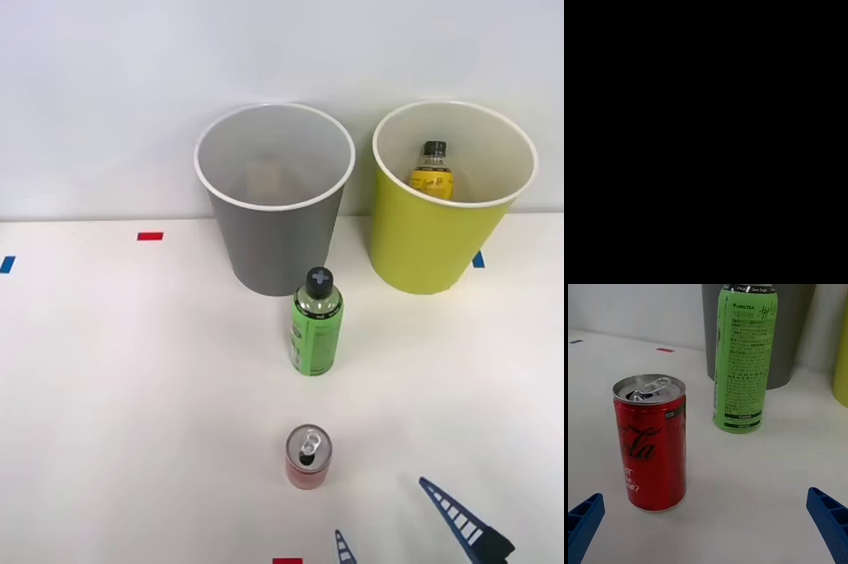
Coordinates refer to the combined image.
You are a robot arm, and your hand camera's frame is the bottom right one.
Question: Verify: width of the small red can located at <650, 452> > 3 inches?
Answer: No

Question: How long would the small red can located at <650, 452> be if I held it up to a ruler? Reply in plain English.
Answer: It's 4.3 inches long.

